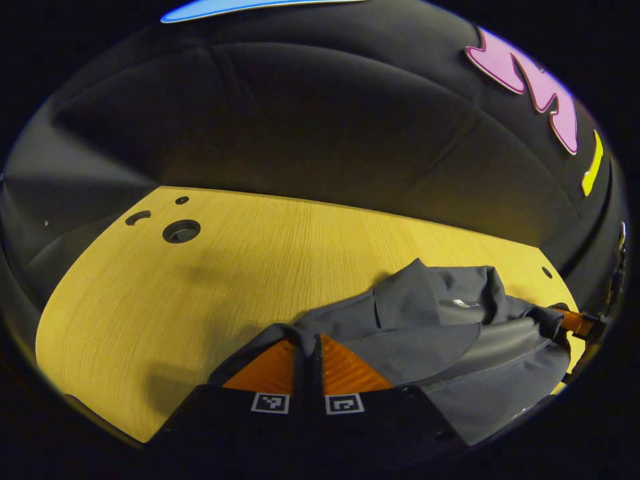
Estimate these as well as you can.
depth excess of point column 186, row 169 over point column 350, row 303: 0.077 m.
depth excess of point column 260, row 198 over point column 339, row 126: 0.104 m.
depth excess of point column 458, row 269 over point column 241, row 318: 0.081 m.
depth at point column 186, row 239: 0.231 m.
